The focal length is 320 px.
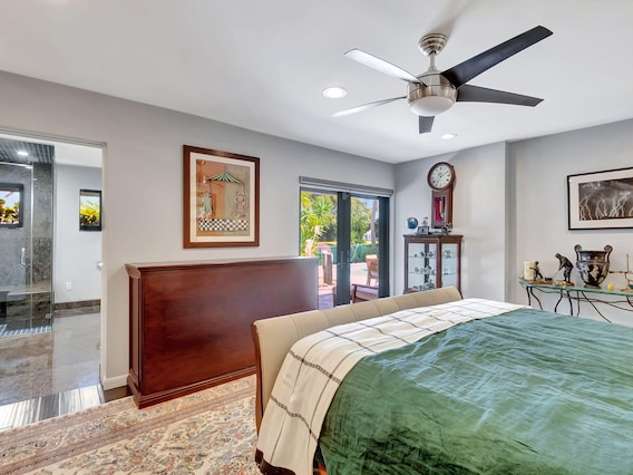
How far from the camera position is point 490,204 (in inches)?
153

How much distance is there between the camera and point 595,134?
3.27 meters

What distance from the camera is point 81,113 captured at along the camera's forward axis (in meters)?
2.55

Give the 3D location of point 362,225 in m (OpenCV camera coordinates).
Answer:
(0.72, -0.18, 4.87)

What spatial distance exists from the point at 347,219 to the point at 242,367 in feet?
8.30

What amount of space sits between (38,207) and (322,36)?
490cm

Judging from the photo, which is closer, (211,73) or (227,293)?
(211,73)

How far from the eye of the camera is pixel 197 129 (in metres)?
3.10

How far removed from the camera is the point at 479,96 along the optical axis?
181cm

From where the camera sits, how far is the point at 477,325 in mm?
1904

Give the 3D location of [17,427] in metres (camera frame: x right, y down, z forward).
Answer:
(-1.97, 1.25, 2.13)

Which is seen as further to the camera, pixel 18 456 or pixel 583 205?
pixel 583 205

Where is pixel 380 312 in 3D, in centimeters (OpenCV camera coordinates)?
(43, 50, 211)

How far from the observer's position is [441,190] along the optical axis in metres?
4.35

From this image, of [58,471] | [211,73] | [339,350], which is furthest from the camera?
[211,73]

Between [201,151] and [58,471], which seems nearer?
[58,471]

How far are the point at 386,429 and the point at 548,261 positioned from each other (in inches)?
138

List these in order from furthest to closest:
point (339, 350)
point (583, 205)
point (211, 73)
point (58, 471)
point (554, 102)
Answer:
1. point (583, 205)
2. point (554, 102)
3. point (211, 73)
4. point (58, 471)
5. point (339, 350)

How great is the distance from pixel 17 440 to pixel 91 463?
0.62 meters

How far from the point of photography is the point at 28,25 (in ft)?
5.79

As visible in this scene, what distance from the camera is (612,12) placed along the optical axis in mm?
1598

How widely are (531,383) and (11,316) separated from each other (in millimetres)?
5827

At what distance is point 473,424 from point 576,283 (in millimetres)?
3347
